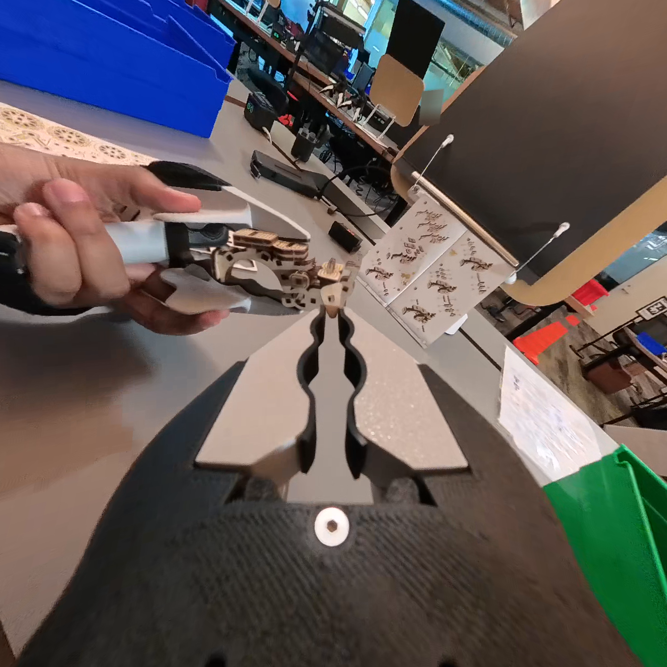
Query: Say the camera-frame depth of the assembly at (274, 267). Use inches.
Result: 6.4 in.
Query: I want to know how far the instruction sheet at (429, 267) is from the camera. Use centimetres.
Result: 42.5 cm.
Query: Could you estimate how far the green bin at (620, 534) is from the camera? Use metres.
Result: 0.227 m.
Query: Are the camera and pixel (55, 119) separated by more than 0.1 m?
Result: Yes.
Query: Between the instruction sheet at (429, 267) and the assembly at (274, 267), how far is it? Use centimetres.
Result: 32.5 cm.
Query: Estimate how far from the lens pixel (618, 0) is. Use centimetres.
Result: 39.2 cm.
